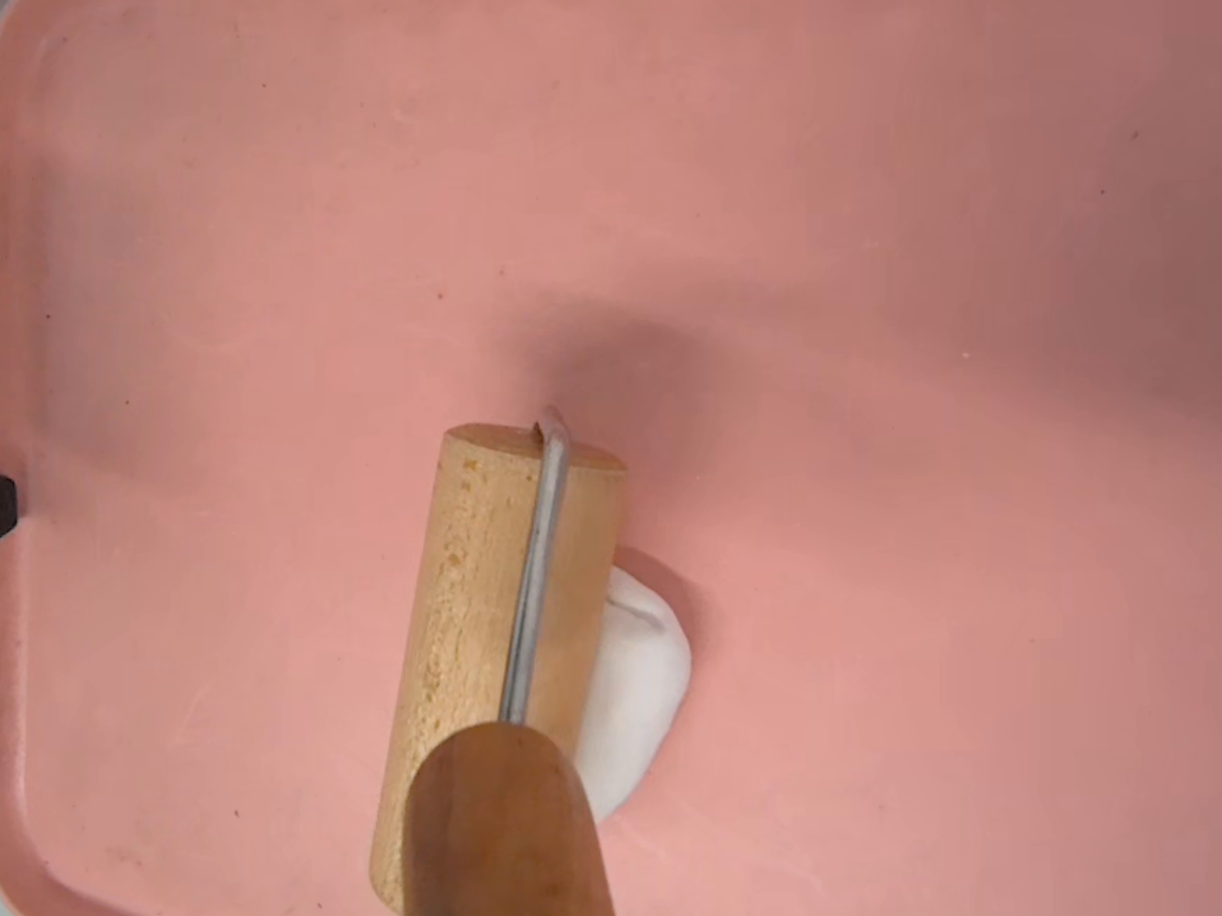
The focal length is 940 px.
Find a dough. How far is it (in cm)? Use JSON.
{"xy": [644, 683], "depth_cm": 20.6}
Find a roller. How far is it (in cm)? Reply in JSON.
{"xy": [492, 647], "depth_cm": 17.6}
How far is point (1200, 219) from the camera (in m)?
0.175
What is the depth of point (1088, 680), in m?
0.187
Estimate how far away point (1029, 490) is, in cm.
18.9
